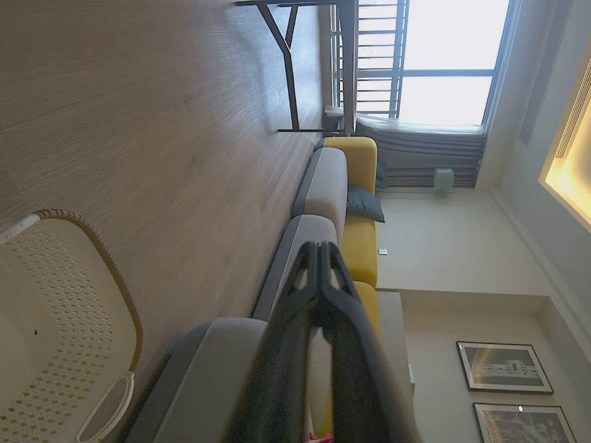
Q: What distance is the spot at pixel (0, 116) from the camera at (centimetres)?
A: roughly 44.7 centimetres
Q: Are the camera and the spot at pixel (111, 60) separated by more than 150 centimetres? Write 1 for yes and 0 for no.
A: 0
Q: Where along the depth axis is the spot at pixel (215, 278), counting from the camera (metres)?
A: roughly 1.090 metres
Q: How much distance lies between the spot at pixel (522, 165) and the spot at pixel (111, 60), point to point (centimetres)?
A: roughly 353.1 centimetres
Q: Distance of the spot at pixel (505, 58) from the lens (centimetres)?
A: roughly 271.4 centimetres
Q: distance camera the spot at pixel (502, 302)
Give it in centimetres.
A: roughly 230.2 centimetres
